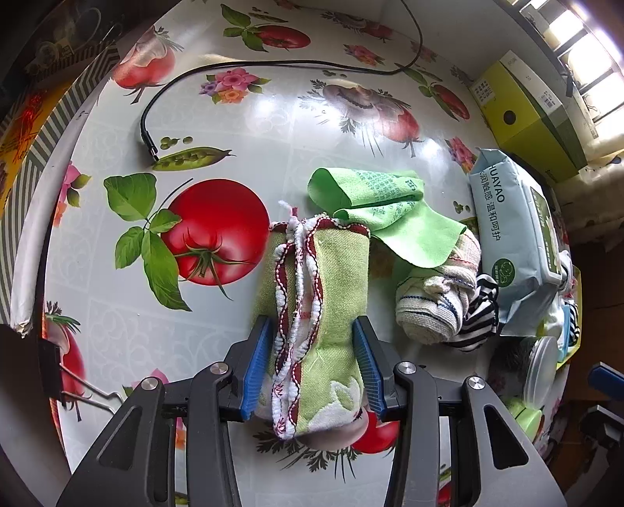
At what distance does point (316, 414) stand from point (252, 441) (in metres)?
0.06

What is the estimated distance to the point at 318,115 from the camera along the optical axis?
0.560ft

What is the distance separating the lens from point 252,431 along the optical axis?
0.12 meters

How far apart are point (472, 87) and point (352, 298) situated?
463mm

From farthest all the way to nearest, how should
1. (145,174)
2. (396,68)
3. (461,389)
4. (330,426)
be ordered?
(396,68) > (145,174) > (330,426) > (461,389)

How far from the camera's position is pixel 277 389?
94 millimetres

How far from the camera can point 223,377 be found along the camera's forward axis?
0.07 m

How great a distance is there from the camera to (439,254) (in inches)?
4.94

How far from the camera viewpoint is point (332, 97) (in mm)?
179

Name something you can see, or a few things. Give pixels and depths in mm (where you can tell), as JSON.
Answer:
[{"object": "black-and-white striped sock", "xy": [480, 312], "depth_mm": 142}, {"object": "white rolled rag", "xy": [433, 304], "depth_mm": 122}, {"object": "green cloth", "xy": [390, 211], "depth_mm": 143}, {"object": "rolled green towel", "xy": [335, 273], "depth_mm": 114}, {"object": "black cable", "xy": [234, 64]}]

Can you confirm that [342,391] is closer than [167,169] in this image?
Yes

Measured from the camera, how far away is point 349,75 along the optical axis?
0.19m

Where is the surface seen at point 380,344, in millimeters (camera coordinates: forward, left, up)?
(94, -29, -35)

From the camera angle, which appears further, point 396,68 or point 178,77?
point 396,68

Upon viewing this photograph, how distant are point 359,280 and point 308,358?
4.6cm

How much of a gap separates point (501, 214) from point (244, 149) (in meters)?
0.22

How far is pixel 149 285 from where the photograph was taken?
0.394 feet

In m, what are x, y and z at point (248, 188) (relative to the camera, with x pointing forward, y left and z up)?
(0.145, 0.040, 0.047)
